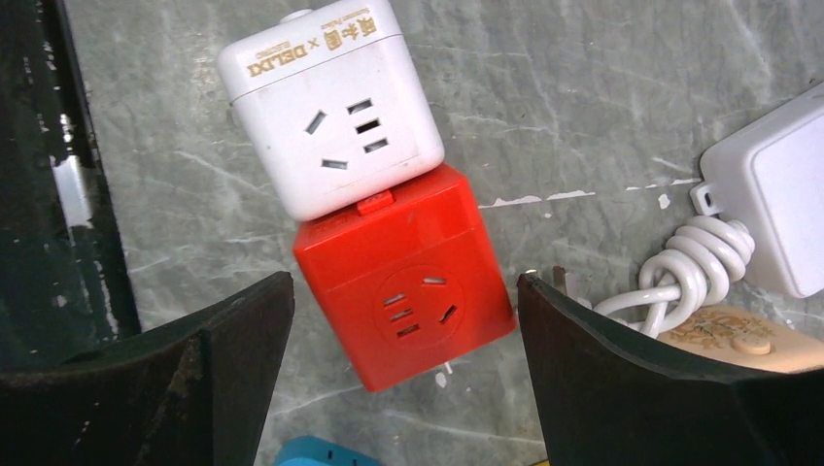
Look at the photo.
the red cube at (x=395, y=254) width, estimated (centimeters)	6
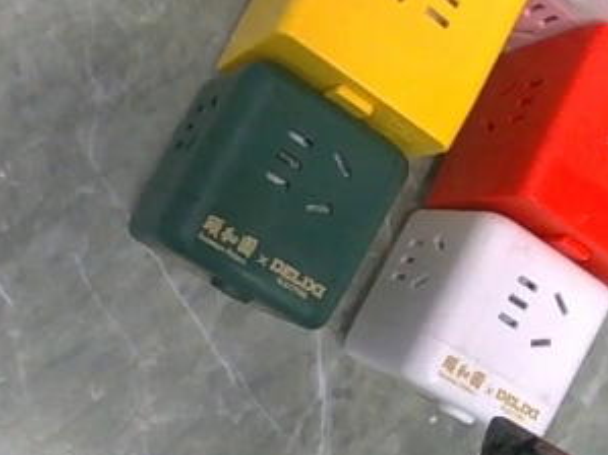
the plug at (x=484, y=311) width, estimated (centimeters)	7
